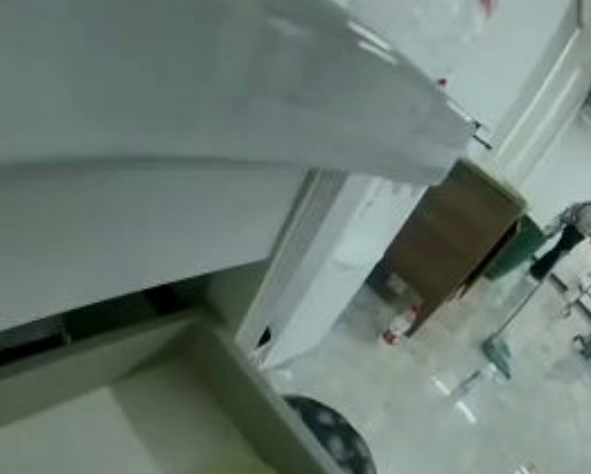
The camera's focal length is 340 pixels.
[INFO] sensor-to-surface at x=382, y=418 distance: 105 cm.
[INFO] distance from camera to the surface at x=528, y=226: 267 cm.
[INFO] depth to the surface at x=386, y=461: 91 cm.
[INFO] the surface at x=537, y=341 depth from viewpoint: 251 cm.
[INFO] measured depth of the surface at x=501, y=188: 125 cm.
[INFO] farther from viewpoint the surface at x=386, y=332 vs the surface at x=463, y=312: The surface at x=463, y=312.
